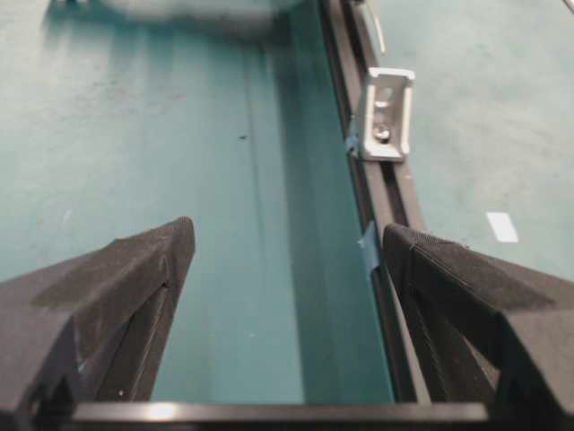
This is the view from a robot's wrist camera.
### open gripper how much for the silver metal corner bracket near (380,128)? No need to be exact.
22 millimeters

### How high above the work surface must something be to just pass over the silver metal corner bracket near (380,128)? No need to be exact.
63 millimeters

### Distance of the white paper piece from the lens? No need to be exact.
275 millimeters

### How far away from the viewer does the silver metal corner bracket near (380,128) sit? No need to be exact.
245 millimeters

